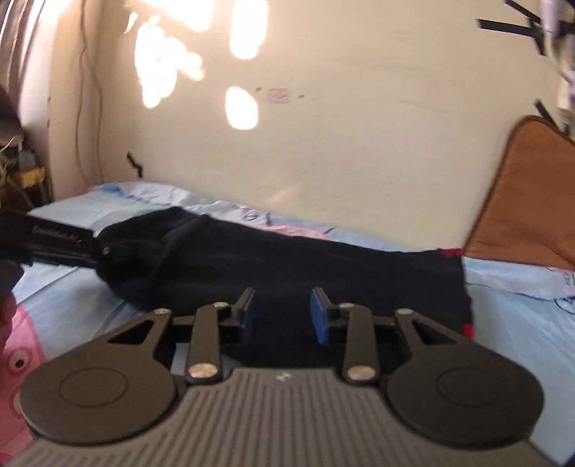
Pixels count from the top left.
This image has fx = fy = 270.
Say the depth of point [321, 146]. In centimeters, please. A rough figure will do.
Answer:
I'd say 41 cm.
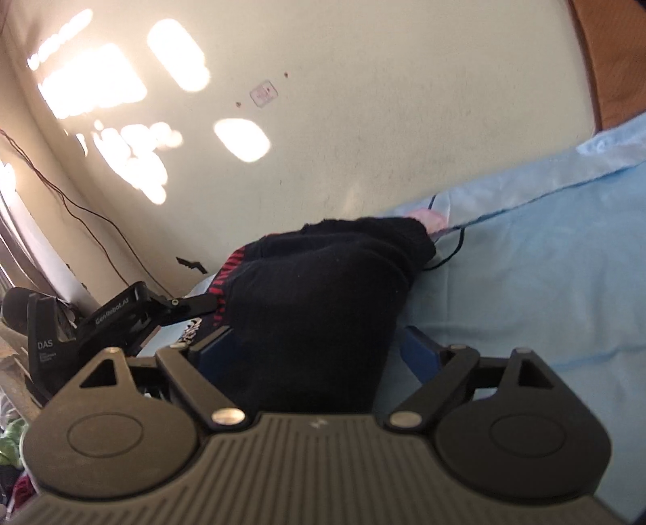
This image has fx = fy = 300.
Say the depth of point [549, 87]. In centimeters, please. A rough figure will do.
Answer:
I'd say 20 cm.
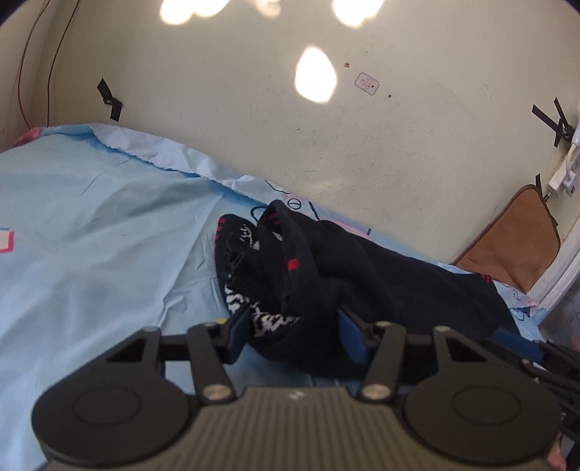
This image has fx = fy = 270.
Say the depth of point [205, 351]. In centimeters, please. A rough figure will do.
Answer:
I'd say 8 cm.
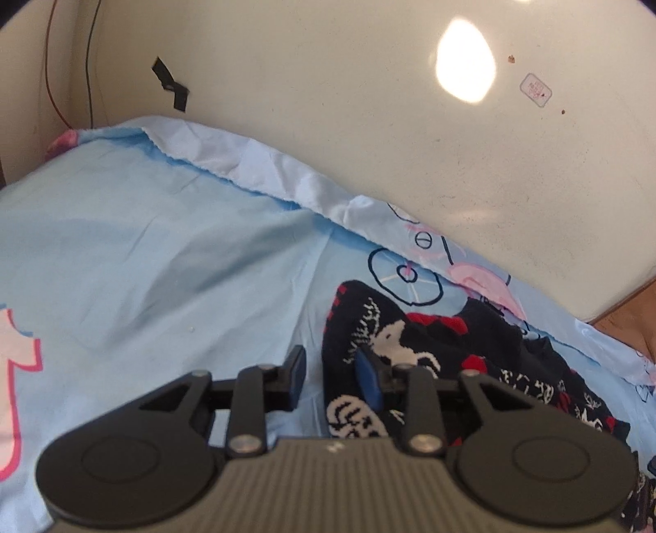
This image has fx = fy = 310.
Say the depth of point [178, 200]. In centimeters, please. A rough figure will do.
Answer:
I'd say 22 cm.
